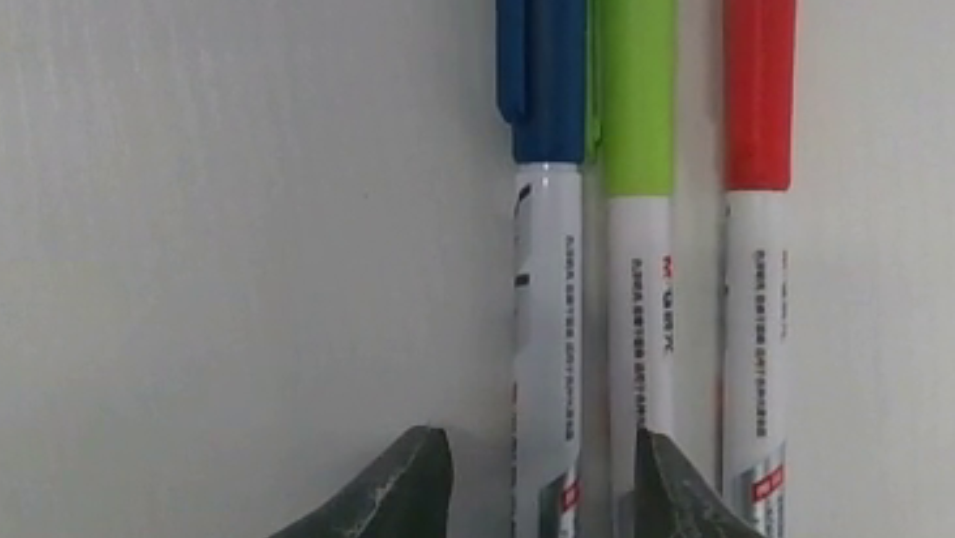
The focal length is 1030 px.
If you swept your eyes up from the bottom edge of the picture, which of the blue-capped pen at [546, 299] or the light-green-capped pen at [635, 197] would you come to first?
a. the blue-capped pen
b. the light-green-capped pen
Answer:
a.
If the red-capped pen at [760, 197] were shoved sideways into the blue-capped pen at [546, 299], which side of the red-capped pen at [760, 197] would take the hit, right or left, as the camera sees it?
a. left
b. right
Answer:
a.
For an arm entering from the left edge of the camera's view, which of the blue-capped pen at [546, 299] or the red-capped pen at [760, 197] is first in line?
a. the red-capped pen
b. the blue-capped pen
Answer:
b.
